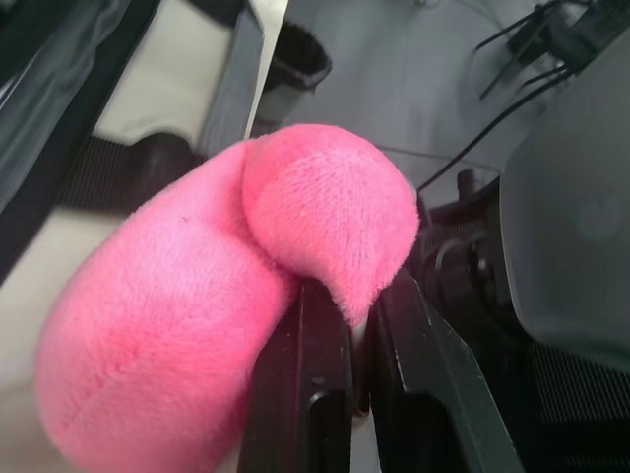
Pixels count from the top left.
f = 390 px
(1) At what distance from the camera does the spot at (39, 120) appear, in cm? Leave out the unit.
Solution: 12.9
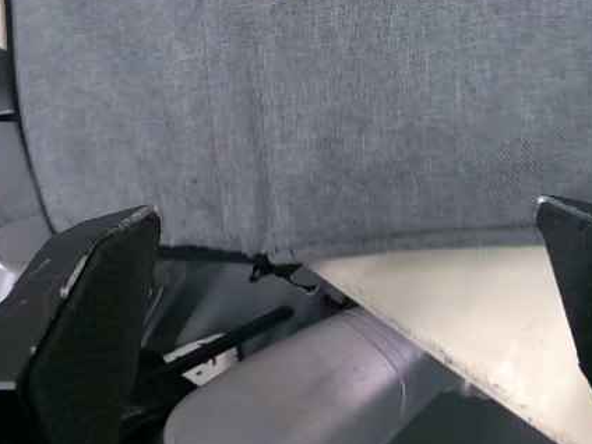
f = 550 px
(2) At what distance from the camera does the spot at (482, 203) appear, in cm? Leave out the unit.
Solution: 12.0
